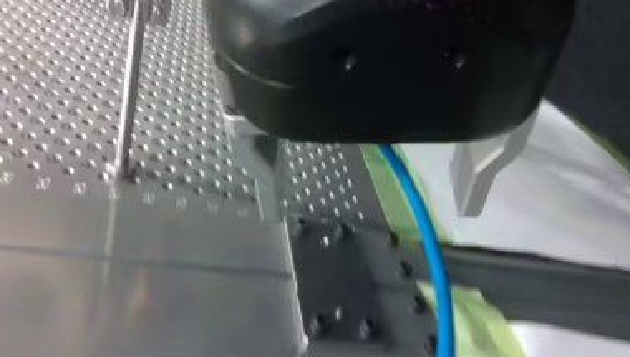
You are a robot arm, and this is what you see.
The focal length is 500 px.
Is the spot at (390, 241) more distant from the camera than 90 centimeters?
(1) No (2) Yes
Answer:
(1) No
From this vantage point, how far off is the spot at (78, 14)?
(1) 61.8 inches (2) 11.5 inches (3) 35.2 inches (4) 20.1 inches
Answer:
(4) 20.1 inches
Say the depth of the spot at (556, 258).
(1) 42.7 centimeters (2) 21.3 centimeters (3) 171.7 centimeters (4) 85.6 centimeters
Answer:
(1) 42.7 centimeters
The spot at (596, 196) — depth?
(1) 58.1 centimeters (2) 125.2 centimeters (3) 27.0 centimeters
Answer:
(1) 58.1 centimeters
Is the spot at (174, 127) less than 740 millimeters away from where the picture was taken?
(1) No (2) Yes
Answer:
(2) Yes
